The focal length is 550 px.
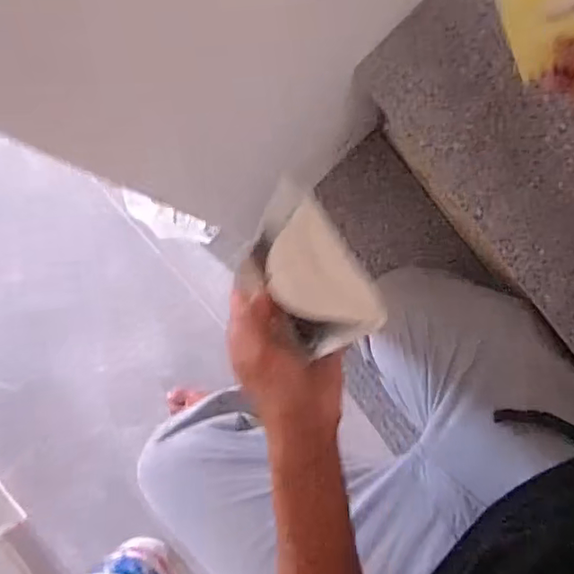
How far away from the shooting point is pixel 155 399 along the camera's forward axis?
121.1cm

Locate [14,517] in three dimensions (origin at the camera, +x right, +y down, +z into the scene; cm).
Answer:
(-55.7, 47.8, 118.4)

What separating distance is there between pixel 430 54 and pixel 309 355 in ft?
1.201

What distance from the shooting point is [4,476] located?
1.196 metres

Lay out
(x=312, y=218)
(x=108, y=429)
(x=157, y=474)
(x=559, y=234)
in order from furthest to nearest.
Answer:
(x=108, y=429)
(x=157, y=474)
(x=559, y=234)
(x=312, y=218)

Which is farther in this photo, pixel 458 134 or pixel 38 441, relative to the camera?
pixel 38 441

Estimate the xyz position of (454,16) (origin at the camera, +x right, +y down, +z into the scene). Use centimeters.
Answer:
(17.0, -27.4, 54.3)

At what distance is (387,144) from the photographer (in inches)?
29.23

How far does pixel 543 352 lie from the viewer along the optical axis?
0.505m

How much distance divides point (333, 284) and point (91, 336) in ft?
3.308

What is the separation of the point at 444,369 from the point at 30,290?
3.304ft

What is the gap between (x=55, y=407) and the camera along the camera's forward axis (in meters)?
1.208

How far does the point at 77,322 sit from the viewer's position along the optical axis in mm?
1230

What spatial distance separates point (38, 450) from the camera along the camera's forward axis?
120.2cm

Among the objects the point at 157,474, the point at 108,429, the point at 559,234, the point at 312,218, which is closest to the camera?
the point at 312,218

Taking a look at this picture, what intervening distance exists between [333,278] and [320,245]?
0.070ft

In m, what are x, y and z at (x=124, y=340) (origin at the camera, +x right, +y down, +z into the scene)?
(-0.342, 0.115, 1.203)

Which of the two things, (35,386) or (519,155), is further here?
(35,386)

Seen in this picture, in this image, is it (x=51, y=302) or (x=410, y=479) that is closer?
(x=410, y=479)

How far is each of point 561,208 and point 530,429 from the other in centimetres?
21.8

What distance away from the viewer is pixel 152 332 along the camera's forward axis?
122.1 cm

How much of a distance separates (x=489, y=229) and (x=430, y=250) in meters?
0.204

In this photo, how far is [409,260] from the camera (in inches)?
29.98
